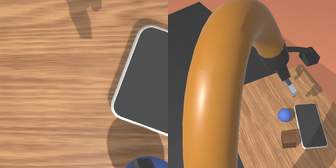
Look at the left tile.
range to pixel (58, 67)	191 mm
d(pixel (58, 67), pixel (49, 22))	36 mm
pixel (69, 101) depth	192 mm
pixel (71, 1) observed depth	187 mm
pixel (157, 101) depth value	180 mm
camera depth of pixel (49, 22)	189 mm
